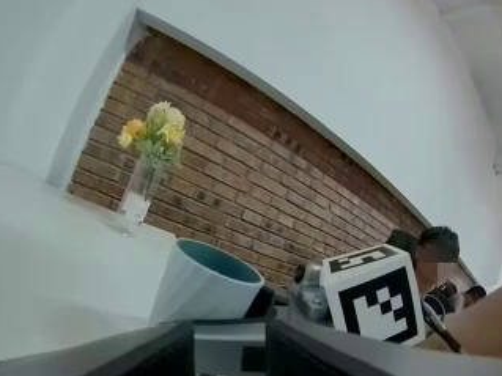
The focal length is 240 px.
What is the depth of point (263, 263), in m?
1.165
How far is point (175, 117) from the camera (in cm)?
52.3
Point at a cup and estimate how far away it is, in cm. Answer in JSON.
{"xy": [205, 285], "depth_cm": 15.8}
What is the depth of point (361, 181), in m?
1.303
